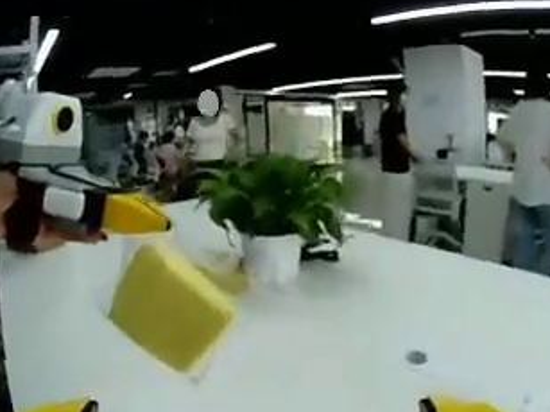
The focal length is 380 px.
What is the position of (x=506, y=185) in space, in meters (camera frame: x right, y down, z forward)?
(1.936, -0.210, 2.748)

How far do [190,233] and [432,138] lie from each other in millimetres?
4789

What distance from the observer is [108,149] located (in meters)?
5.582

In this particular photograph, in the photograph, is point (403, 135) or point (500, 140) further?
point (403, 135)

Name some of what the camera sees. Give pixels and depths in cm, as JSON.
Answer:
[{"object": "table", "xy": [543, 389], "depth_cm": 43.9}, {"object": "yellow block", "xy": [171, 307], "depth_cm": 26.4}]

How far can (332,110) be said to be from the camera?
5.618m

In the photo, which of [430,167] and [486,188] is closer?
[486,188]

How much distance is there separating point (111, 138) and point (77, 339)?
18.346ft

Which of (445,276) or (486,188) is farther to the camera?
(486,188)

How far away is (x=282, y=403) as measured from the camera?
490mm

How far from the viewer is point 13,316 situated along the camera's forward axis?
73.0 centimetres

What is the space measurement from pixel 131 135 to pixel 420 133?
4.481 metres

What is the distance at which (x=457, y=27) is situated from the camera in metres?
4.630

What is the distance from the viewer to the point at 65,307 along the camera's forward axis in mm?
795

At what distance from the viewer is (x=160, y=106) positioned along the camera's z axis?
5838mm

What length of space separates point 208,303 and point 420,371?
1.479ft

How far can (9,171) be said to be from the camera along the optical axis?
10.13 inches

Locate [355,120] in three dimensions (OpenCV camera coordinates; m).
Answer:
(1.192, -1.269, 5.425)
